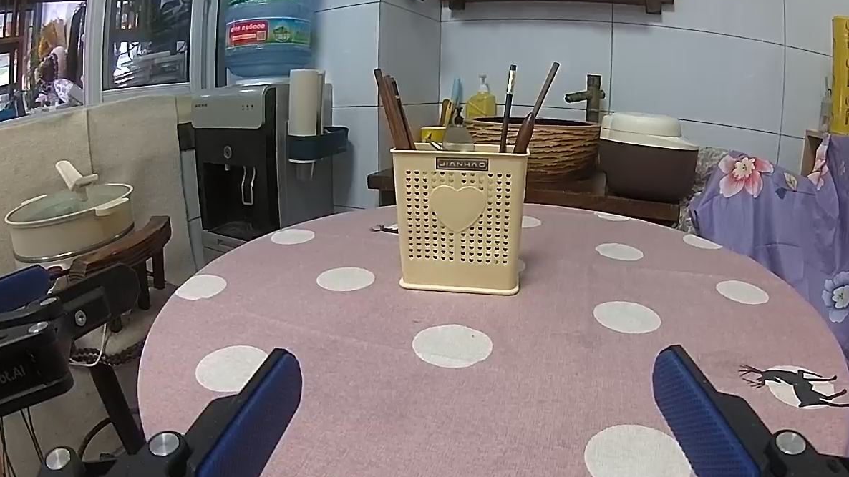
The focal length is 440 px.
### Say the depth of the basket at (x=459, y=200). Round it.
0.45 m.

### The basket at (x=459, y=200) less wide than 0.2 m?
Yes.

